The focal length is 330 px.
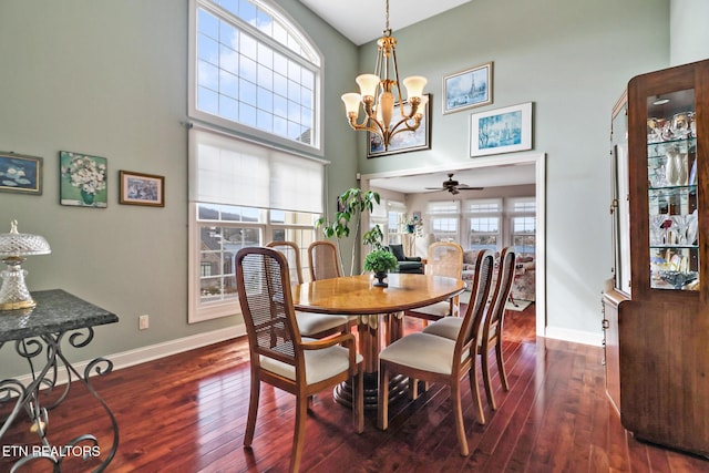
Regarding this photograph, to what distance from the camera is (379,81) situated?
8.34ft

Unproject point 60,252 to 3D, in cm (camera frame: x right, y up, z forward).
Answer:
(-217, -11, 243)

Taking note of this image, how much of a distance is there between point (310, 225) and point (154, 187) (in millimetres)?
2038

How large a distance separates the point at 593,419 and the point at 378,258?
1.62m

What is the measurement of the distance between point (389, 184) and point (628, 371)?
23.4 ft

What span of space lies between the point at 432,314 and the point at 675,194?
173 cm

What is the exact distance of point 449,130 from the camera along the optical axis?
4359 millimetres

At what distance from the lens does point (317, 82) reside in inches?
182

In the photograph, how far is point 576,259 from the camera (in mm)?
3521

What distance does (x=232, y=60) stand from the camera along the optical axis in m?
3.61

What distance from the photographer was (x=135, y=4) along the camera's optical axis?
2828 mm

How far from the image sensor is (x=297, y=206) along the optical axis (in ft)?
14.0

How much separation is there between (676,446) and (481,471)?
1.06m

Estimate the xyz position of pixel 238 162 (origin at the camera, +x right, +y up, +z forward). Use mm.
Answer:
(-1246, 799, 3555)

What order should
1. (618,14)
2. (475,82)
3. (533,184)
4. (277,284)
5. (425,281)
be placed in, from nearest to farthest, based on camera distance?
(277,284) → (425,281) → (618,14) → (475,82) → (533,184)

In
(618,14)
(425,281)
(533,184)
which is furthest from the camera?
(533,184)

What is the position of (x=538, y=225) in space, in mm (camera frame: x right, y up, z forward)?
(2088, 125, 3738)

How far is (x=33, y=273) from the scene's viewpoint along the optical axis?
2.31 metres

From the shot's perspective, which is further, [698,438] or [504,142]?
[504,142]

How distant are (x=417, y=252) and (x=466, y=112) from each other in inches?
248

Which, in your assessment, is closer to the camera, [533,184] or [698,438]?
[698,438]

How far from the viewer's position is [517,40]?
153 inches
